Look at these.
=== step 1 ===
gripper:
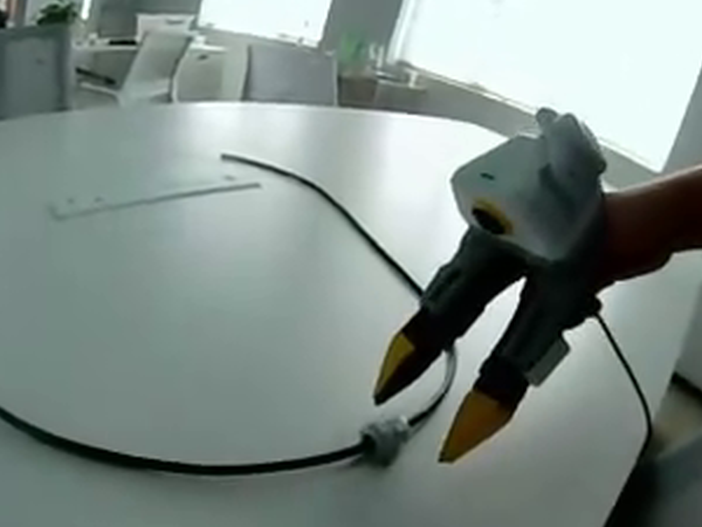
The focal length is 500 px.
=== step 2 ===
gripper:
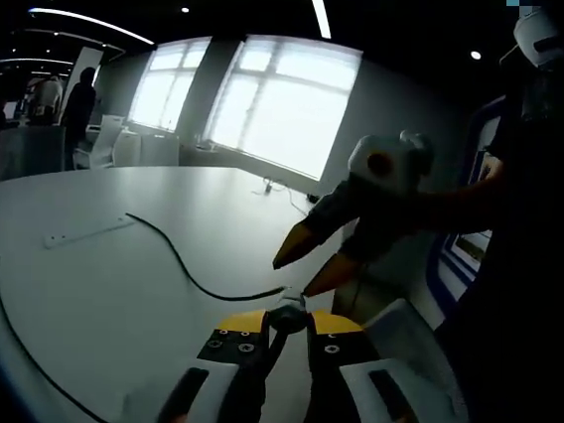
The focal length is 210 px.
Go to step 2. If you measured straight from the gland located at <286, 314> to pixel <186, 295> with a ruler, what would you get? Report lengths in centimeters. 32.5
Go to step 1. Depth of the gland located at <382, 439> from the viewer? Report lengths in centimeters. 28.3
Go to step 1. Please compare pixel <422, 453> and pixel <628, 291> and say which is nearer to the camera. pixel <422, 453>
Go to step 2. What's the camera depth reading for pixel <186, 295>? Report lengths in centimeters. 34.9
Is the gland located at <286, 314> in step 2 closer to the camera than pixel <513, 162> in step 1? Yes
